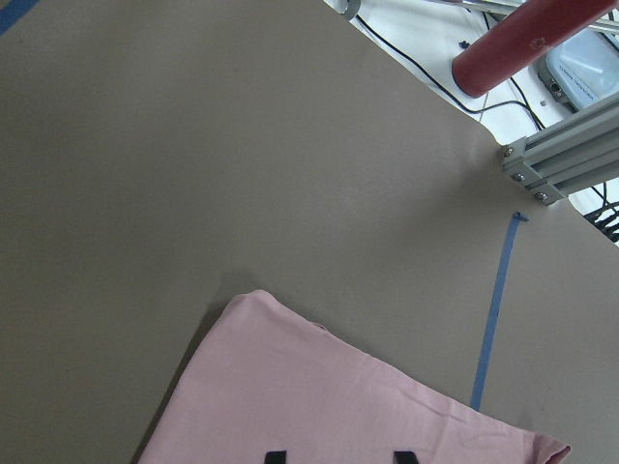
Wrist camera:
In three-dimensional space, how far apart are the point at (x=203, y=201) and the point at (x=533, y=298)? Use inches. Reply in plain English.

The 3D distance between the point at (x=203, y=201) and the point at (x=533, y=298) comes to 11.8 inches.

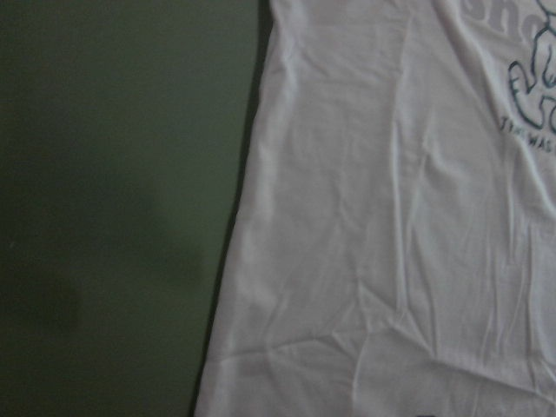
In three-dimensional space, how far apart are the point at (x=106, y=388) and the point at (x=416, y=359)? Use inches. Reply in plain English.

The 3D distance between the point at (x=106, y=388) and the point at (x=416, y=359) comes to 6.9 inches.

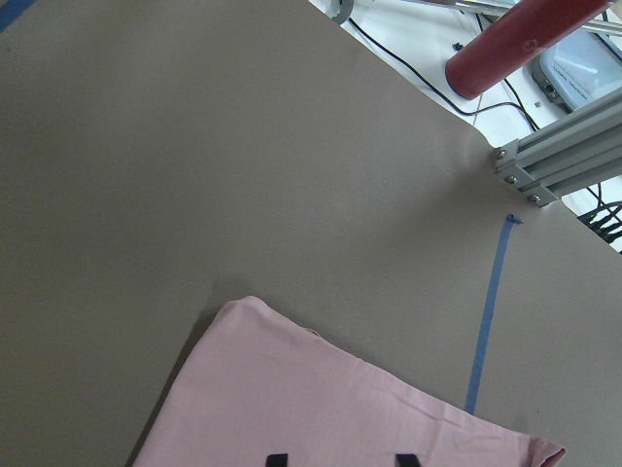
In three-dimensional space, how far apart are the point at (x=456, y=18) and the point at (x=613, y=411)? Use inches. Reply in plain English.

The 3D distance between the point at (x=456, y=18) and the point at (x=613, y=411) comes to 21.0 inches.

